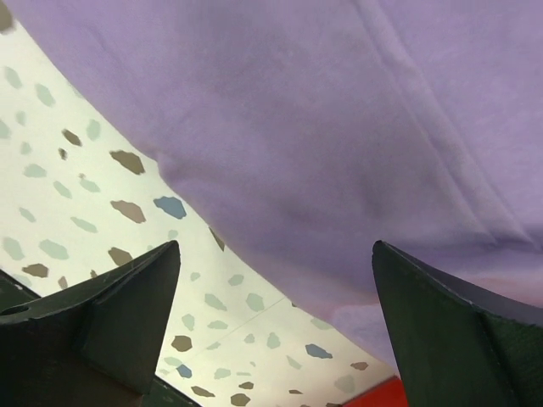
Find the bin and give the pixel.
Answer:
[382, 395]

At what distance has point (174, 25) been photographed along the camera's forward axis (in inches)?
5.47

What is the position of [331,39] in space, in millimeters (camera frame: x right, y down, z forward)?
(21, -68, 132)

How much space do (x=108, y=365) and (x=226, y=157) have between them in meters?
0.10

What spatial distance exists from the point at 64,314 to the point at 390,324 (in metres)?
0.11

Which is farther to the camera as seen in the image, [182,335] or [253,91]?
[182,335]

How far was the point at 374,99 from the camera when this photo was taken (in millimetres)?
141

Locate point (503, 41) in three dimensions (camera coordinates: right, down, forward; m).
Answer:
(0.085, -0.063, 0.125)

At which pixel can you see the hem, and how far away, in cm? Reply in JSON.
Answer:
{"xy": [450, 159], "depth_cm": 14.8}

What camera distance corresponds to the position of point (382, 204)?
0.536ft

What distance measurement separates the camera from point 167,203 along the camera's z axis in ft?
0.60

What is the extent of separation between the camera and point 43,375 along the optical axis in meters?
0.06

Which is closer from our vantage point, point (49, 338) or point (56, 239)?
point (49, 338)

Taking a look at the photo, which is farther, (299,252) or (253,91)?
(299,252)

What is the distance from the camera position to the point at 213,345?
0.23 metres

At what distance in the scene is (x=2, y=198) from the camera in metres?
0.20

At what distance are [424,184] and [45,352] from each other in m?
0.15

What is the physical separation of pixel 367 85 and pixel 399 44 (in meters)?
0.02

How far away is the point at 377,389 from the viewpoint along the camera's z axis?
22.5cm
